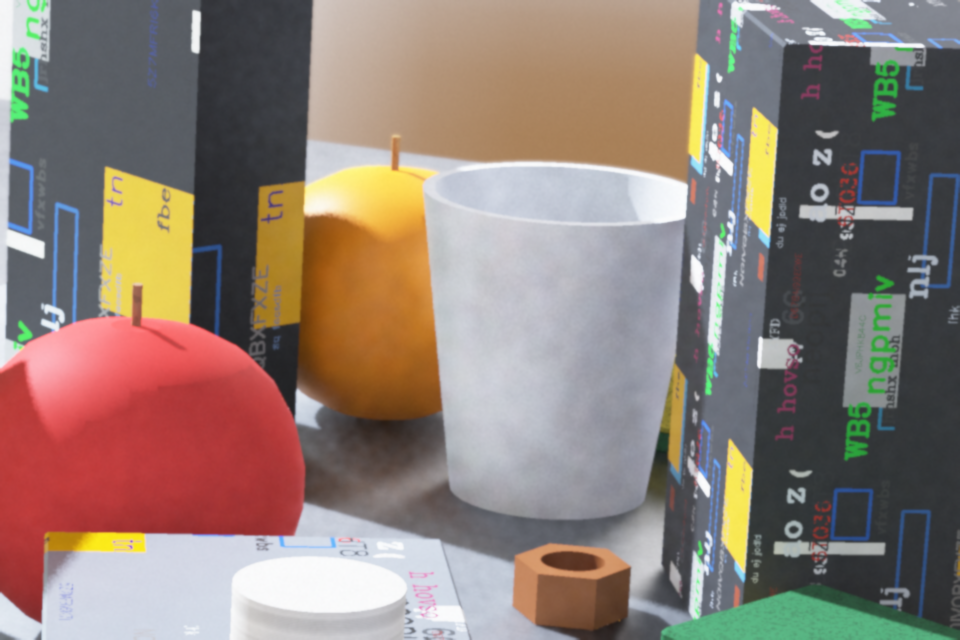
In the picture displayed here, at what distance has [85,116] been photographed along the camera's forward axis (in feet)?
3.53

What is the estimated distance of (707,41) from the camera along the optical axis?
0.95 metres

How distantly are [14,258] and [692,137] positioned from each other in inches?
9.59

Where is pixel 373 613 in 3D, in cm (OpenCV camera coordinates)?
(-1.8, 5.0, 64.0)

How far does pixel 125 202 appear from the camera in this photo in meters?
1.07

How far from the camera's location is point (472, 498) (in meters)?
1.04

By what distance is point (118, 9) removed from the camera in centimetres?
105.8

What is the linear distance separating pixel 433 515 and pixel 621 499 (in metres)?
0.05

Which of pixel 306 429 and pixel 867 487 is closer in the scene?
pixel 867 487

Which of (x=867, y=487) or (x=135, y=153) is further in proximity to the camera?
(x=135, y=153)

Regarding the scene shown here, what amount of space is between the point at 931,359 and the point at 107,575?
203mm

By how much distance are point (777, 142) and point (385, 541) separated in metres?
0.13

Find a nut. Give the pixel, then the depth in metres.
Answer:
[571,586], 0.941 metres

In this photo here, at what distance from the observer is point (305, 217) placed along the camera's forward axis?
43.15 inches

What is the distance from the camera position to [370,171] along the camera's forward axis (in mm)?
1109

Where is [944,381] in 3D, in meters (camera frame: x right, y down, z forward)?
(0.110, 0.015, 0.892)

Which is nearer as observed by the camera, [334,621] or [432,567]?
[334,621]

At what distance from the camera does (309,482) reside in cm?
105.4
